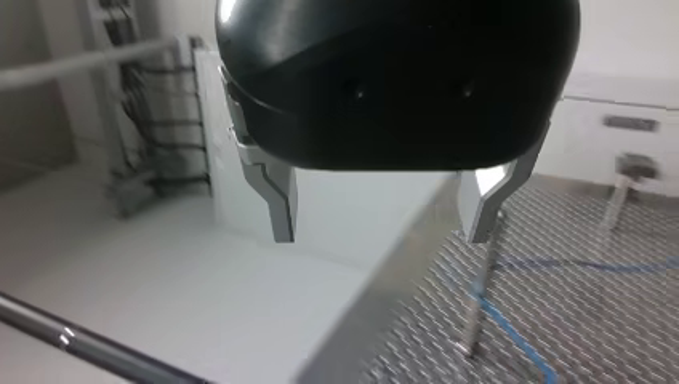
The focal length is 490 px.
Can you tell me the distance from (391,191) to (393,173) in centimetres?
6.2

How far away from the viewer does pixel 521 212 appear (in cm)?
72.0

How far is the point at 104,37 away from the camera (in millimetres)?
1739

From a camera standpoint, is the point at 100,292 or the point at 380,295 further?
the point at 100,292

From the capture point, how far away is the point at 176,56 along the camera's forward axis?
1.896m

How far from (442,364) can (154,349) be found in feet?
3.768

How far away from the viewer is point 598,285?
564mm

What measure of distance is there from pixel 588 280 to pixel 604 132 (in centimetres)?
75.7

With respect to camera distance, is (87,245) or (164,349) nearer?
(164,349)

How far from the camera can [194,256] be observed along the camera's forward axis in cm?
177.2

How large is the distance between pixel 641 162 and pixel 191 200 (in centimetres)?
170.5

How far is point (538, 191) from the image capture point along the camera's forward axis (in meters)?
0.783

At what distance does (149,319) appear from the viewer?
1488mm

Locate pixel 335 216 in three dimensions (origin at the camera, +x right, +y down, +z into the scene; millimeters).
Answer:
(-33, 33, 1651)

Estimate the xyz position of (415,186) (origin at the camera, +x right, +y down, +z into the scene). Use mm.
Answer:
(212, -63, 1465)

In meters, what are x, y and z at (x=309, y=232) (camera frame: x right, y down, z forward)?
(-0.126, 0.092, 1.735)

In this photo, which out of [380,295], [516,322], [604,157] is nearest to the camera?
[516,322]

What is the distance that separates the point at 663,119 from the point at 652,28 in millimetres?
213

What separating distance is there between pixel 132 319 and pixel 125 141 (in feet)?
2.787

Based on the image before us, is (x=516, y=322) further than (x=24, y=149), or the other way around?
(x=24, y=149)

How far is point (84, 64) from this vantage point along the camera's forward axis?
1565 mm

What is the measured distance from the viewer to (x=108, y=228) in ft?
6.420

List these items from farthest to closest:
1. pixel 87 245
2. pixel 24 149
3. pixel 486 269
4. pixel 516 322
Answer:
pixel 24 149, pixel 87 245, pixel 516 322, pixel 486 269
